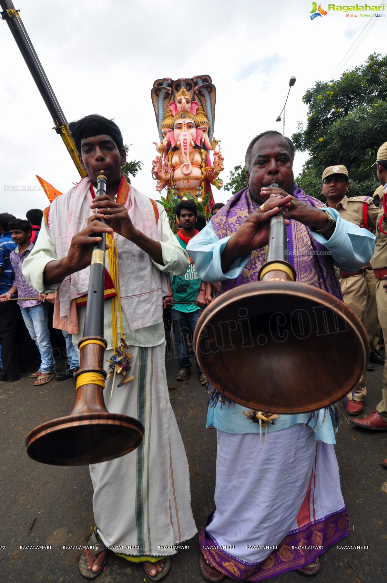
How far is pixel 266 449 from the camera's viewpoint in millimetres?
1362

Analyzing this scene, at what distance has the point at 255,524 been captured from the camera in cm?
139

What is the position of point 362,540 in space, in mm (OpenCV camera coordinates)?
(976, 1434, 1614)

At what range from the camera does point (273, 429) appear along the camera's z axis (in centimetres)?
135

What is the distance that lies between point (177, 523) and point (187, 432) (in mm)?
1142

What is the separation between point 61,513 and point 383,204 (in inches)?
142

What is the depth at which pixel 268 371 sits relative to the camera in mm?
980

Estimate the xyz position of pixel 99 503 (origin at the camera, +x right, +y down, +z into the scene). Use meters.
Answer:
(-0.50, 1.14, 1.50)

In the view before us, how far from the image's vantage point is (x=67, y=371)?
4.43m

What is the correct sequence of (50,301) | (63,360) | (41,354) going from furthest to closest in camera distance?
1. (63,360)
2. (41,354)
3. (50,301)

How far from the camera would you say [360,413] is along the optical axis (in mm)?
2891

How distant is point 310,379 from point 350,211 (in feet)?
9.91

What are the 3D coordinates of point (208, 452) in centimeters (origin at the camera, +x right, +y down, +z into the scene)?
(13, 140, 245)

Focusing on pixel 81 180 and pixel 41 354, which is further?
pixel 41 354

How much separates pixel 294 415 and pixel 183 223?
3026 mm

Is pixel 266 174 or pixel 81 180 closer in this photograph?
pixel 266 174

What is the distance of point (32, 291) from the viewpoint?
166 inches

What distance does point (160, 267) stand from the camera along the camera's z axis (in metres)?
1.55

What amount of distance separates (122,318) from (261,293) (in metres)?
0.98

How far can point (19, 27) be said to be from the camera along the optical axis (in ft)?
15.4

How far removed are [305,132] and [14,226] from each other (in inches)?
649

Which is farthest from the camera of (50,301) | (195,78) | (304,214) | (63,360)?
(195,78)

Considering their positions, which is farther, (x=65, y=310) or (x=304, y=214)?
(x=65, y=310)
